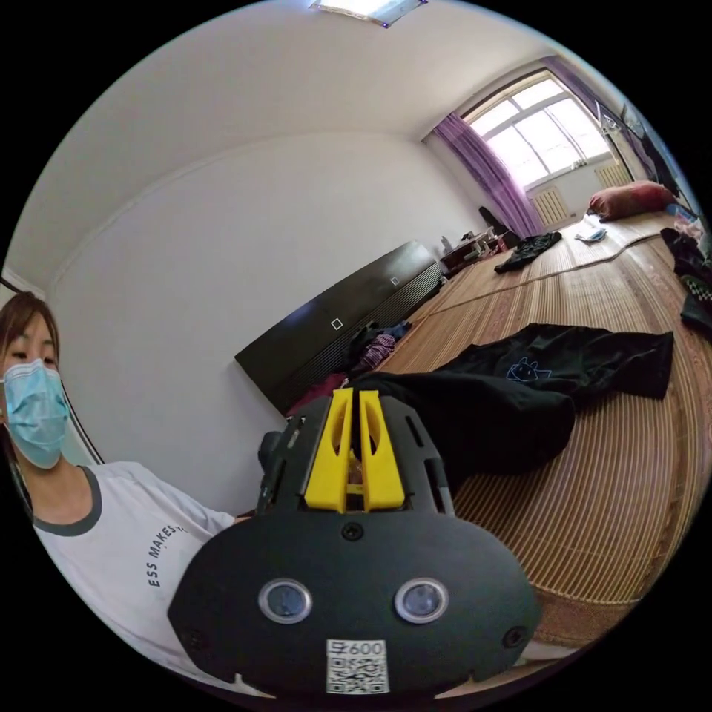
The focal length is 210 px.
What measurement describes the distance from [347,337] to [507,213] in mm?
4569

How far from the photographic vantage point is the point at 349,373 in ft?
5.209

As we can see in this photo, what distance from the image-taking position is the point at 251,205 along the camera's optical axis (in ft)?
5.409

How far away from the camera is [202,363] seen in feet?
4.863

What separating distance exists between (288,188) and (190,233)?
3.936ft

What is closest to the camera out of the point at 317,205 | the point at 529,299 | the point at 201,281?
the point at 529,299

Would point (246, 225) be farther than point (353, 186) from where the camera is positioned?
No

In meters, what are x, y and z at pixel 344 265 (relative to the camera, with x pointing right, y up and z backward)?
(-0.103, 1.037, -2.036)

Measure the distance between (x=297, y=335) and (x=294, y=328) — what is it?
6.5 centimetres

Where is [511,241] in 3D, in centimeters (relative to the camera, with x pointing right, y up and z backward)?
(310.8, 242.6, -298.7)

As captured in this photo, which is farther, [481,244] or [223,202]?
[481,244]

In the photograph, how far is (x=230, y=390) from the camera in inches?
61.60

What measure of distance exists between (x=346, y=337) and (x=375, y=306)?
0.465m

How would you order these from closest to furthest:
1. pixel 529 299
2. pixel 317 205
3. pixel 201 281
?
pixel 529 299 → pixel 201 281 → pixel 317 205

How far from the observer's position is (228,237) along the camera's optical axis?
1.573m

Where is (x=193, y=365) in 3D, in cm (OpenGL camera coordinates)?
(-136.0, -0.8, -145.1)

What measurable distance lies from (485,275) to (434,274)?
1106 millimetres

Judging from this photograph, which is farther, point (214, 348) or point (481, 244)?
point (481, 244)

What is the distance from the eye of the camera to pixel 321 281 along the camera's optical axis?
1.923 meters

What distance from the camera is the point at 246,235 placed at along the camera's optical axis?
1.644 m

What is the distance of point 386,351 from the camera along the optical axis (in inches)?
56.12

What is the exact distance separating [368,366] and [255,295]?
119.0 centimetres

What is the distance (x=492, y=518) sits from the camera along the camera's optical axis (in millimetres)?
269
